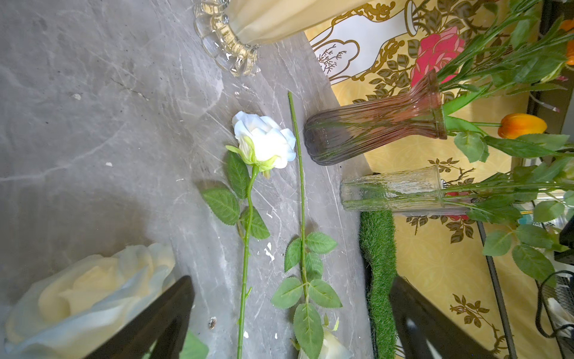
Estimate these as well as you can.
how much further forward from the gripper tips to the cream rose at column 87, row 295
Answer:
0.7 cm.
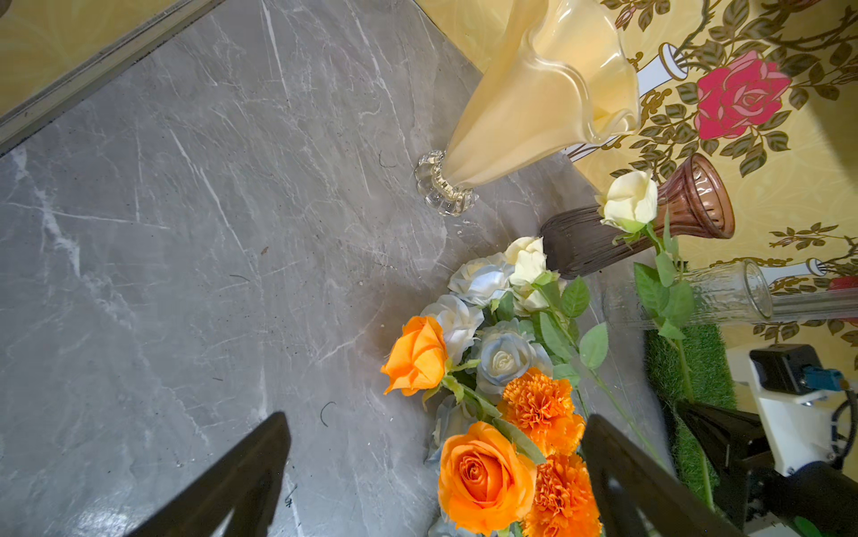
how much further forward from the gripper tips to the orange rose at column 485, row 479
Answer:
6.9 cm.
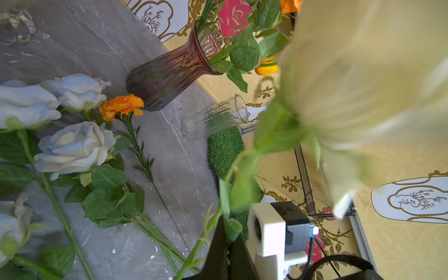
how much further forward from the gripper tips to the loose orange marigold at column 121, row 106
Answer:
21.9 cm.
